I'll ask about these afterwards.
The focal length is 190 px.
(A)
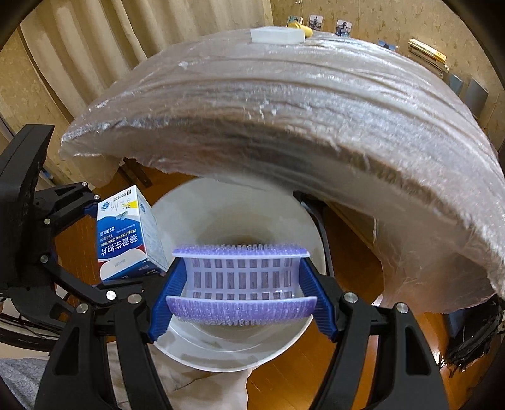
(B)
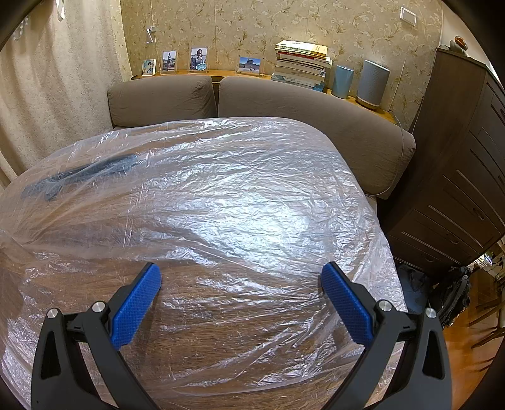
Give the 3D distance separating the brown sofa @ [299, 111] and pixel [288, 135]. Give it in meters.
0.61
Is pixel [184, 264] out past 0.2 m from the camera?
Nope
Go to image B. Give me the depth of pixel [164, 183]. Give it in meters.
0.15
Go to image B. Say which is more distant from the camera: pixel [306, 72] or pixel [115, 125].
pixel [115, 125]
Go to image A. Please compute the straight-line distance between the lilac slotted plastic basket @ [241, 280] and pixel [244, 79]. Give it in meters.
0.16
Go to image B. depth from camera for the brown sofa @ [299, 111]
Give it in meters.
0.68
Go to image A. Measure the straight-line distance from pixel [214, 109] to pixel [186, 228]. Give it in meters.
0.23
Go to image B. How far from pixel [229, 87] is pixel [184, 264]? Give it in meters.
0.86
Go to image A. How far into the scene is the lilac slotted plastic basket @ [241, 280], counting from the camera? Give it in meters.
0.11
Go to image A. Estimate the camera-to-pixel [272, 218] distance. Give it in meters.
0.28
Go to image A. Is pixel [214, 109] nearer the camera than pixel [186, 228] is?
Yep
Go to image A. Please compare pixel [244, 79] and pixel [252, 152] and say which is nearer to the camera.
pixel [252, 152]
